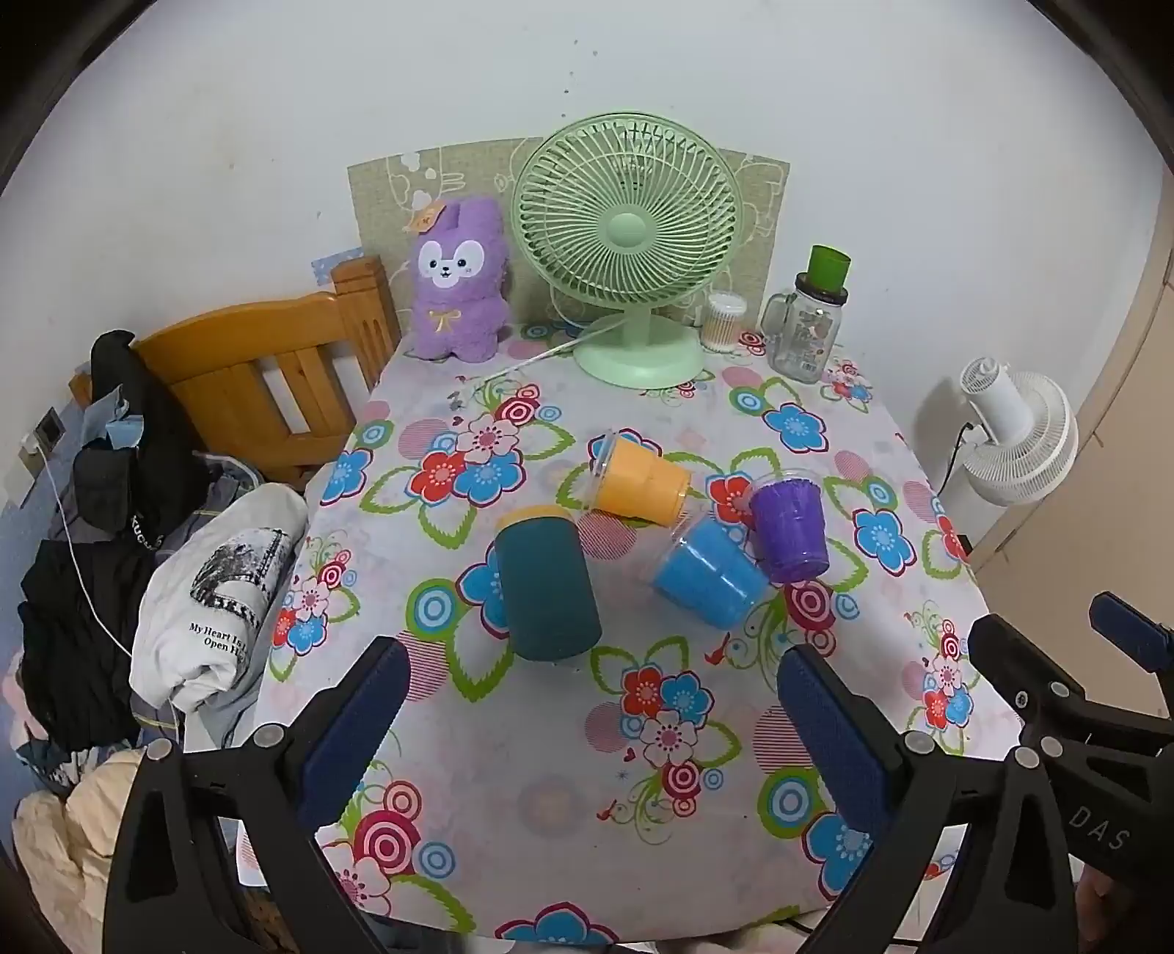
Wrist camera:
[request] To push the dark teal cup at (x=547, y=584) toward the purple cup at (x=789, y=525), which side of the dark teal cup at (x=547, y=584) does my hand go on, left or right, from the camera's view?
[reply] left
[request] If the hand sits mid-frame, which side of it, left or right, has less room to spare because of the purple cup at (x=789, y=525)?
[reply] right
